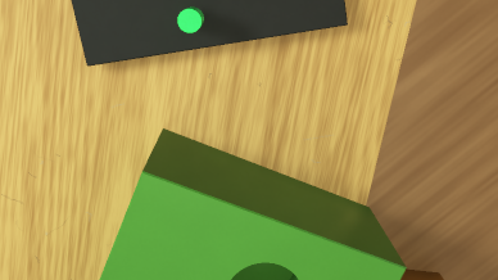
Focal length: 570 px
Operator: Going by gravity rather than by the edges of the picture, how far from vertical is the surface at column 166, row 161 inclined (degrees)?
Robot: 0
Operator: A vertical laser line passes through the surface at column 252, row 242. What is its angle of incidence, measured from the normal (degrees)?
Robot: 0
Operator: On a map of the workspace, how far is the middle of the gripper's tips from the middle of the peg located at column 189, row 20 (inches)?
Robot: 2.6
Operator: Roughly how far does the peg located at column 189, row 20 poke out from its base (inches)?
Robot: 0.7
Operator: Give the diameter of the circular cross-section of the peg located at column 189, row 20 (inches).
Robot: 0.3
